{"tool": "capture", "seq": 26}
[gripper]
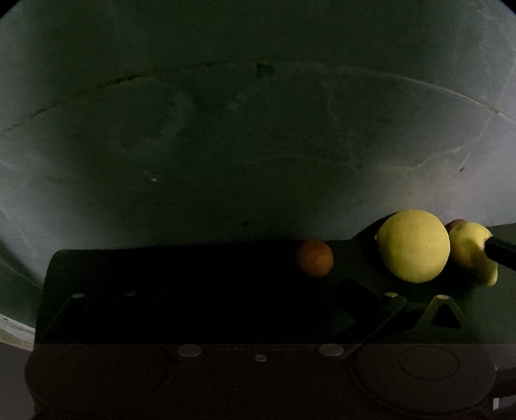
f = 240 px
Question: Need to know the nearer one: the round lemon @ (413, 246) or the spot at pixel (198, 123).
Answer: spot at pixel (198, 123)

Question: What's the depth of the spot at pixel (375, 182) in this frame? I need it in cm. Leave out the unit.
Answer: 15.0

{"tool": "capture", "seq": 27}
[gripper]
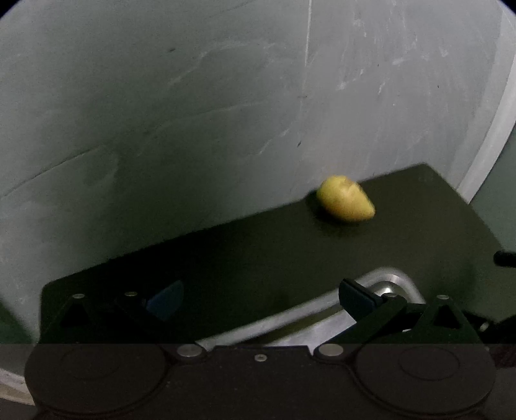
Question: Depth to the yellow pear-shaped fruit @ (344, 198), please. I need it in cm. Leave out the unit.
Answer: 27.8

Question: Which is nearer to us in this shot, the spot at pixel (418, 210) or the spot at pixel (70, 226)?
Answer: spot at pixel (70, 226)

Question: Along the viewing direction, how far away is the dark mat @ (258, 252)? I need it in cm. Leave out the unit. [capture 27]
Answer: 27.9

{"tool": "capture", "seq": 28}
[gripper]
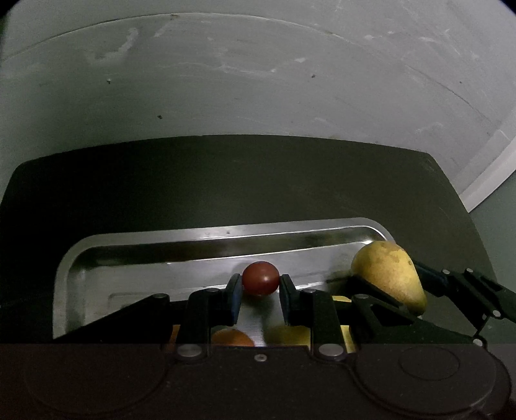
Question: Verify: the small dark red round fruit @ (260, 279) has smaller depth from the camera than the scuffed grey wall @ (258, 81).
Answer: yes

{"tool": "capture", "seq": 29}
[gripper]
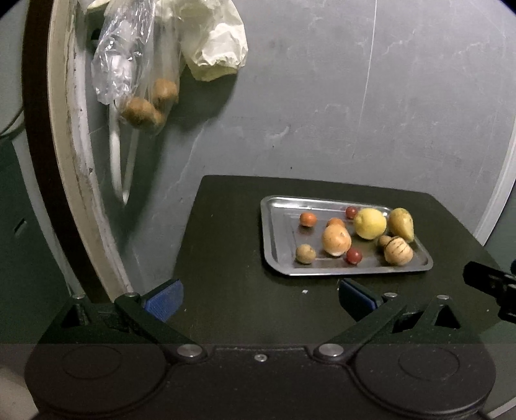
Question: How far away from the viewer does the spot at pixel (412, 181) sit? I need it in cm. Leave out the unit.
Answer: 59.7

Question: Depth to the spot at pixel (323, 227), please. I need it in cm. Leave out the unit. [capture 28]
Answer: 18.8

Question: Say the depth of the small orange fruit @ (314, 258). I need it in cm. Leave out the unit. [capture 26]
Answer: 15.6

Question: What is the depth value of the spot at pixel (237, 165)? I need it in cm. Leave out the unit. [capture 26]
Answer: 13.8

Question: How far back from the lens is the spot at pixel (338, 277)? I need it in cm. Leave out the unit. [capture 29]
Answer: 31.9

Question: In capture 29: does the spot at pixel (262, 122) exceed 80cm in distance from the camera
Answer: no

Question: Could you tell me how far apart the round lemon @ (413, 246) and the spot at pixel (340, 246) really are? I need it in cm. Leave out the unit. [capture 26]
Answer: 6.2

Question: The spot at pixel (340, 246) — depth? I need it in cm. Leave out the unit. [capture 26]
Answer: 18.5

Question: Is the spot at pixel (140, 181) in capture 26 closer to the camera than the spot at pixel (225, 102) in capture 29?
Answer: yes

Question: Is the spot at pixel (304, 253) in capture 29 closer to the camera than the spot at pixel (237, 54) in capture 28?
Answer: no

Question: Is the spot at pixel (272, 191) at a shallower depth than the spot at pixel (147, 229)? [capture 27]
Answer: no

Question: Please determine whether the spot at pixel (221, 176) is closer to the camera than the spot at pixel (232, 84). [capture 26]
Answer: no

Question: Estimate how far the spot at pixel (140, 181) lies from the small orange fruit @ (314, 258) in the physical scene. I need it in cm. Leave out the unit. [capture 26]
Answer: 12.5

